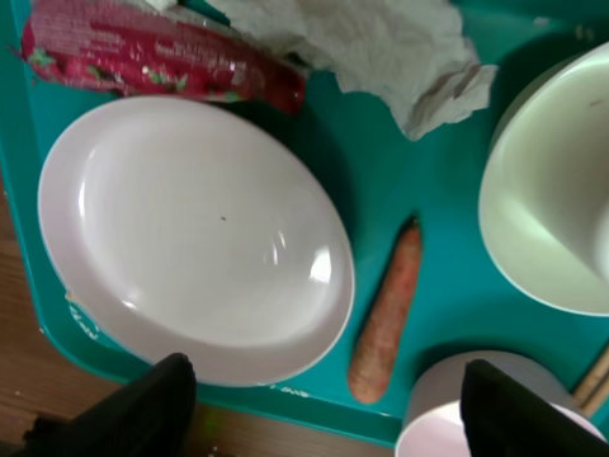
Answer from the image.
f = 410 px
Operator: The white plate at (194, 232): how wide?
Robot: Close to 18.7 cm.
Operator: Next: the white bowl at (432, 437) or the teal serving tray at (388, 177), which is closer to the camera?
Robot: I'd say the teal serving tray.
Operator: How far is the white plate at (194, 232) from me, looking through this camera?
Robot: About 24.6 cm from the camera.
